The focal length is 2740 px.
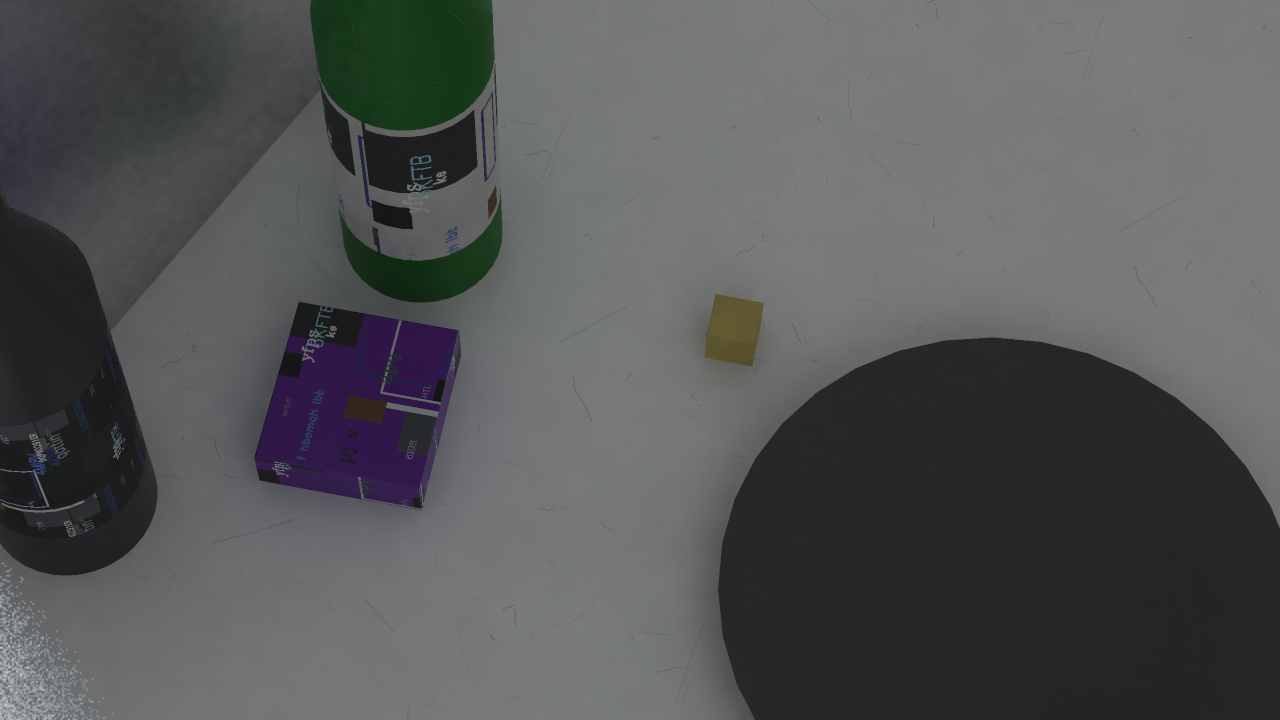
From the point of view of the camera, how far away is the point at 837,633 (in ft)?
3.97

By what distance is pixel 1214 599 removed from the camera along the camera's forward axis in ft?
3.98

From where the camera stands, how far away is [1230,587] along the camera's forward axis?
47.77 inches

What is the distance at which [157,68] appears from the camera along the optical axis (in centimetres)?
118.0

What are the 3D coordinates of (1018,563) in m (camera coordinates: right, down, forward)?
(0.170, 0.091, 1.228)

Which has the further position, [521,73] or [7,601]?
[521,73]

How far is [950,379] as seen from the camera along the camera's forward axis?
49.37 inches

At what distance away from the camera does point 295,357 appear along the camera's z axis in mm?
1244

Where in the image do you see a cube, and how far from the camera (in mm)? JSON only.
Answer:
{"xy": [733, 330], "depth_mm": 1259}

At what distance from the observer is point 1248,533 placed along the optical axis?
1219mm

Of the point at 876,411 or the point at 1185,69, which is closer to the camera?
the point at 876,411

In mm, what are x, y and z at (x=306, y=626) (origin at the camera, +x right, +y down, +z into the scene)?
(-148, 118, 1210)

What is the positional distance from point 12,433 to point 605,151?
0.36m

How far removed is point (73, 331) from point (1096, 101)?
54.2 centimetres

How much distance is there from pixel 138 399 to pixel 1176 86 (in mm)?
528

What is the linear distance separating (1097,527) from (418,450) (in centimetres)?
30.8

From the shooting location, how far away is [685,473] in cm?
124.9
